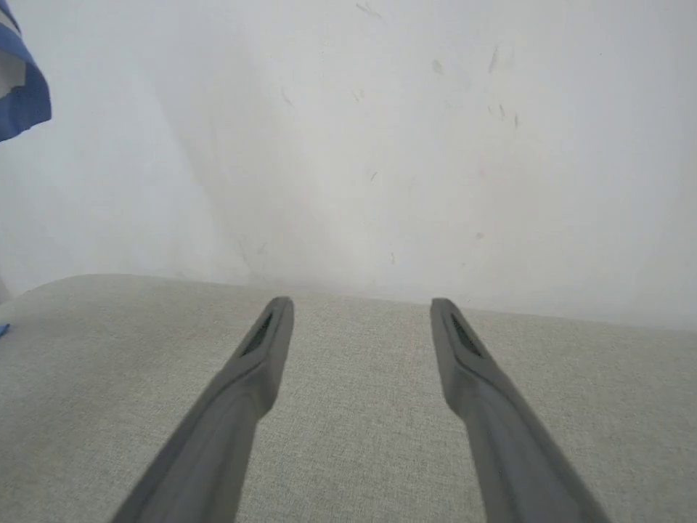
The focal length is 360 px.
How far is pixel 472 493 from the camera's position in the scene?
0.21m

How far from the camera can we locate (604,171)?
0.42 meters

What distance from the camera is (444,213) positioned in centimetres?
50.3

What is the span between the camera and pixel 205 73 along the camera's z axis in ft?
1.67

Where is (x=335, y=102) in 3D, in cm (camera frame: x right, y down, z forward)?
(-1.8, -21.1, 47.6)

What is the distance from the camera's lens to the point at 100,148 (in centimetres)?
62.1

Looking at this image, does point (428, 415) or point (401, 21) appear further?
point (401, 21)

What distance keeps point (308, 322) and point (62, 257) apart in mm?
710

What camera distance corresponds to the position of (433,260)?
0.54 meters

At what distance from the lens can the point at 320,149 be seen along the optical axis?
0.51 metres

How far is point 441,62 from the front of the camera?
1.374 feet

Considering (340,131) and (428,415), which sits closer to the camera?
(428,415)

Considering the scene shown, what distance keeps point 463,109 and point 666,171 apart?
0.25m

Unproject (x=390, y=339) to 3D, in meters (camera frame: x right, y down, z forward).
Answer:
(0.041, 0.078, 0.353)

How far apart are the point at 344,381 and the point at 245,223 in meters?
0.39

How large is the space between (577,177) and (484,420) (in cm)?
46.6

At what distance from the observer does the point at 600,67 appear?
0.37 m

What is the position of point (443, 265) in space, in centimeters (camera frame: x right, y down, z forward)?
(14.3, 0.7, 54.1)

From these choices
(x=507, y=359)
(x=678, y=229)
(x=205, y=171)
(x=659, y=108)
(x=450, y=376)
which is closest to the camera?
(x=450, y=376)

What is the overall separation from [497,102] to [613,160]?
0.16m

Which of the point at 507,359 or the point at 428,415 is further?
the point at 507,359

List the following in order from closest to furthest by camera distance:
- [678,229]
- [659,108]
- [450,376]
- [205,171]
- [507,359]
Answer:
1. [450,376]
2. [507,359]
3. [659,108]
4. [678,229]
5. [205,171]

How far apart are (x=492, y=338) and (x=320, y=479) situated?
0.709 ft
